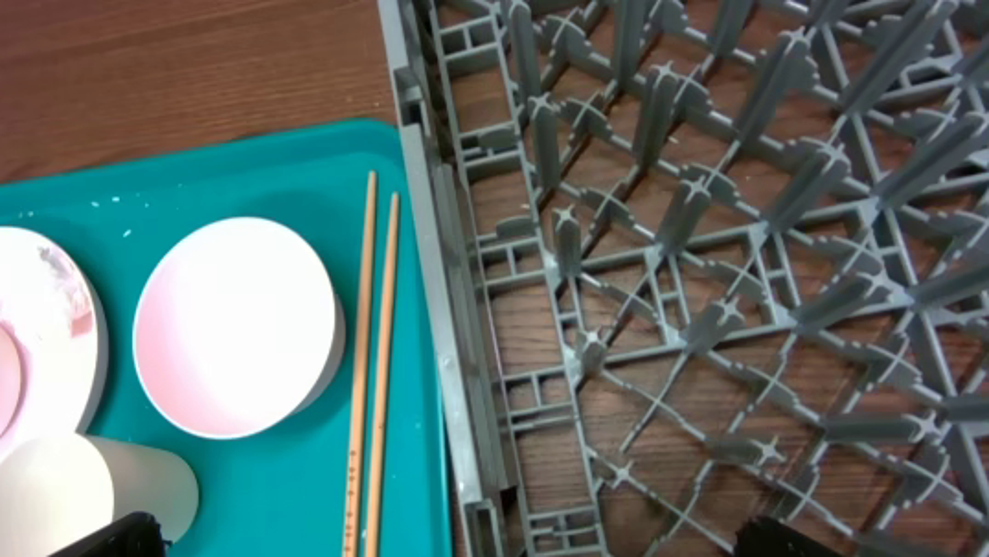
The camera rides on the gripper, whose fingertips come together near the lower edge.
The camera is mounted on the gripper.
What distance lies between the dish rack at 723,181 and the tips of the gripper? Looks like 26.3 cm.
Say whether the arm needs to shift left or right to align with the bowl at 238,320. Left for the bowl at 238,320.
The small white cup at 74,478: how far in front of the fingers, along the direction the hand points? 15.5 cm in the pointing direction.
How far is it, along the gripper's heading, from the fingertips to the bowl at 238,320? 25.6 cm more.
sideways move needed to align with the small white cup at 74,478? From here, 17.9 cm to the left.
